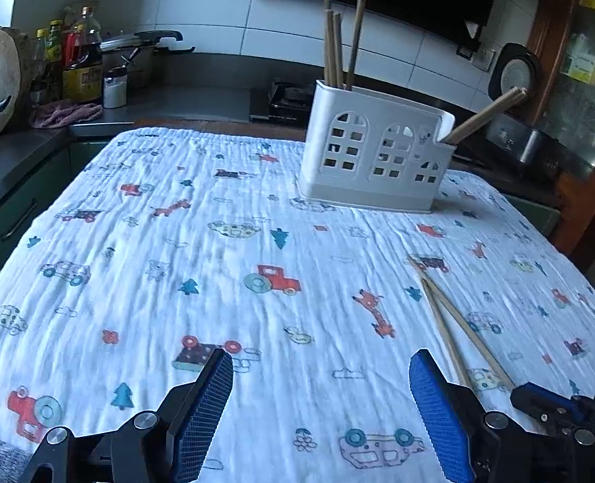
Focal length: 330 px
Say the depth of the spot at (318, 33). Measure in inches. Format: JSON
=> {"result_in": 40.2}
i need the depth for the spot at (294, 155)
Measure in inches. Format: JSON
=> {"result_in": 20.8}
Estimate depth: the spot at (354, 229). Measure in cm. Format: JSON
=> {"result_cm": 36.5}
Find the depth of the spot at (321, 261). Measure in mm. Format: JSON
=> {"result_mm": 305}
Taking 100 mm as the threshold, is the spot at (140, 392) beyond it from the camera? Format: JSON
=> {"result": true}
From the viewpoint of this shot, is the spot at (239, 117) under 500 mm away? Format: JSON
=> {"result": false}
